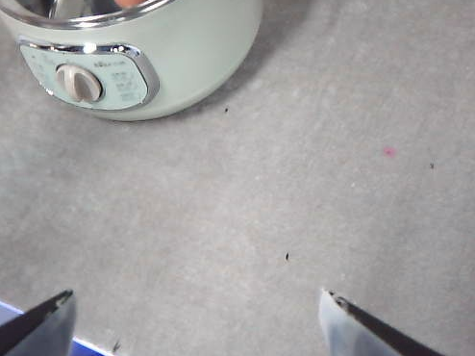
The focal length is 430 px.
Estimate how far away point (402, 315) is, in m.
0.332
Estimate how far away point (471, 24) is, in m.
0.423
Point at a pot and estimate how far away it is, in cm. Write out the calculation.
Position in the image: (171, 57)
Opposite edges: (22, 55), (246, 55)
Size in pixels = 246 - 22 = 224 px
Actual size ≈ 20.0 cm
Depth = focal length · actual size / size in pixels = 430 · 20.0 / 224 = 38.4 cm
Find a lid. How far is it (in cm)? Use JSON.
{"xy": [70, 3], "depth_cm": 43.6}
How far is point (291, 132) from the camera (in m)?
0.411
